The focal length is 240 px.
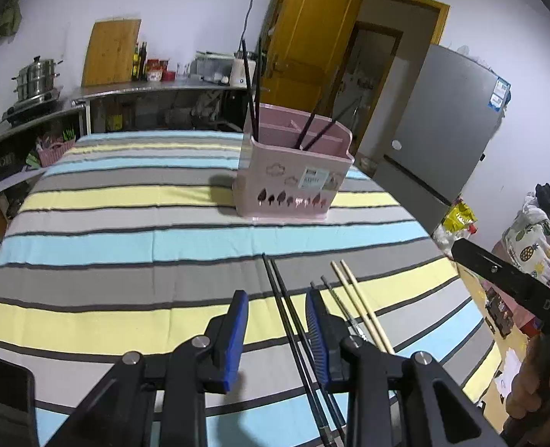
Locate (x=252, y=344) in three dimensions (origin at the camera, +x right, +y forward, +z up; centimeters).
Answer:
(-2.0, 19.0, -10.7)

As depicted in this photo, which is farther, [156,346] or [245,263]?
[245,263]

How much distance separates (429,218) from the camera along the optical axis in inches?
43.04

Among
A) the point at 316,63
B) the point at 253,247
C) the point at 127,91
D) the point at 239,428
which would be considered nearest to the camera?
the point at 239,428

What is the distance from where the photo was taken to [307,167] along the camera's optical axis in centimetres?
29.7

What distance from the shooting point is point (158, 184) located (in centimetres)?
33.0

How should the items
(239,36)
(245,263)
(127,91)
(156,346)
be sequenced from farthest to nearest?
(239,36), (127,91), (245,263), (156,346)

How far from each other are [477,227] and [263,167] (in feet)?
5.598

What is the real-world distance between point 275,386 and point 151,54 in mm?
1717

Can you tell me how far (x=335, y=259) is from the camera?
302 mm

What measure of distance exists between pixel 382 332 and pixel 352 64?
4.069 metres

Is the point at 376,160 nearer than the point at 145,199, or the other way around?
the point at 145,199

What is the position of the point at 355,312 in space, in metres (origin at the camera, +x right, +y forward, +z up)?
(0.092, 0.244, -0.100)

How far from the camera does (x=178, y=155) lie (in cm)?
41.6

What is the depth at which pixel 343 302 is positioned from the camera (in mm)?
251

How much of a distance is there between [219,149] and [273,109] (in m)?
0.204

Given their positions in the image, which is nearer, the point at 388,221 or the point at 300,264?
the point at 300,264

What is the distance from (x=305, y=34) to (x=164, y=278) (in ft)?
6.106

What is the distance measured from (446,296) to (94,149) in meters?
0.731

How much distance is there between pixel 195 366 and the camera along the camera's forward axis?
6.3 cm

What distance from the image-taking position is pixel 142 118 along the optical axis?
48.53 inches

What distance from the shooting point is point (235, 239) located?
0.283 metres

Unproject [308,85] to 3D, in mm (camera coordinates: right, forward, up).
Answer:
(278, 1708, 1149)
